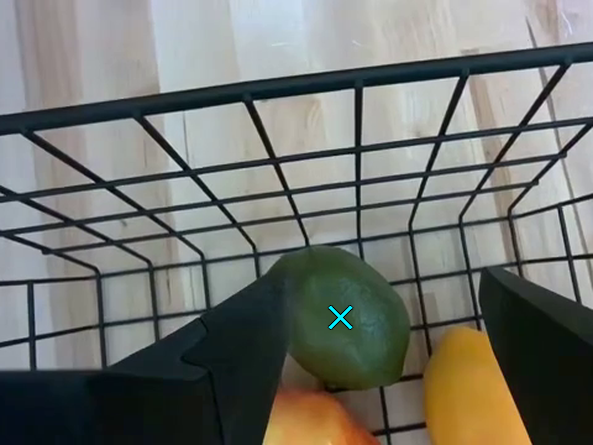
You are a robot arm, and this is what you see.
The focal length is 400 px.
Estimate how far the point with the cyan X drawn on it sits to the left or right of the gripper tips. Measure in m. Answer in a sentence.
Centering the tool tip on the point with the cyan X drawn on it calls for a sideways translation of 0.018 m to the left.

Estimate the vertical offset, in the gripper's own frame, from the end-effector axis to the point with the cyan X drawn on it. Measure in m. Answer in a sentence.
The up/down offset of the point with the cyan X drawn on it from the tool axis, in the tool frame, is 0.041 m down.

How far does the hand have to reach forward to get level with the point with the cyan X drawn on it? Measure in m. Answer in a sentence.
The forward offset of the point with the cyan X drawn on it from the gripper's fingertips along the approach axis is 0.046 m.

